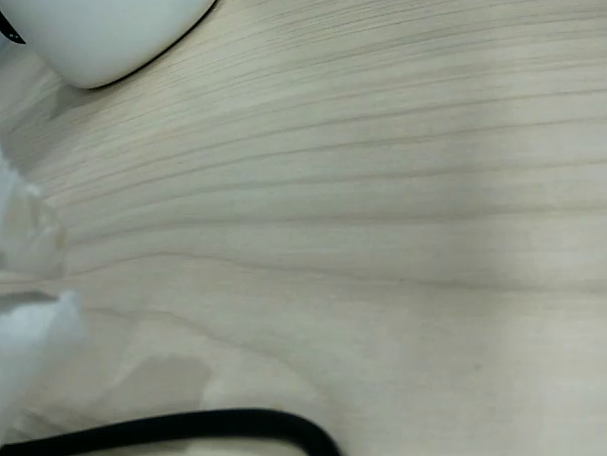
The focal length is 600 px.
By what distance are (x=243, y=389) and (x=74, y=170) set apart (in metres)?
0.104

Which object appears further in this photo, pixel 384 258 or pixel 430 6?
pixel 430 6

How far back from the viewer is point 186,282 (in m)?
0.105

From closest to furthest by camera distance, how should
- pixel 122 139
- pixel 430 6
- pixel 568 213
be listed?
1. pixel 568 213
2. pixel 430 6
3. pixel 122 139

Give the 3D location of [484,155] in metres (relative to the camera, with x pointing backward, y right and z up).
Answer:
(-0.090, 0.028, 0.012)

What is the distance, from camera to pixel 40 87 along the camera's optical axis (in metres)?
0.246

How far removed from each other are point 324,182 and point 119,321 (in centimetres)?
4.6

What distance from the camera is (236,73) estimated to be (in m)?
0.146

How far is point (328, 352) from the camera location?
8.1 centimetres

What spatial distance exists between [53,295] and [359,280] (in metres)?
0.076

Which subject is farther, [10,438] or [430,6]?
[430,6]

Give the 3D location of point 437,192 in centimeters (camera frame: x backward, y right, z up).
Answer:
(-8.9, 2.0, 0.5)

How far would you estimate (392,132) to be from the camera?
10.3 centimetres

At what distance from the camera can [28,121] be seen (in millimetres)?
221

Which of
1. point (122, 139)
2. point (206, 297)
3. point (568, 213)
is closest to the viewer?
point (568, 213)

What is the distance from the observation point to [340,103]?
0.116 m

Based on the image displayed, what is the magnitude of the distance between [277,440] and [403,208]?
0.040 m

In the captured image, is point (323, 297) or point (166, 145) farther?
point (166, 145)

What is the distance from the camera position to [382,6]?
13.4 cm

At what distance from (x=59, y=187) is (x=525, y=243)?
0.131m

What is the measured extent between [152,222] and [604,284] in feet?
0.294

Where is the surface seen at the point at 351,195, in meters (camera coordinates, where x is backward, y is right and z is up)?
(-0.098, 0.008, 0.005)

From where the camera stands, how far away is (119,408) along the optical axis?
0.306 ft
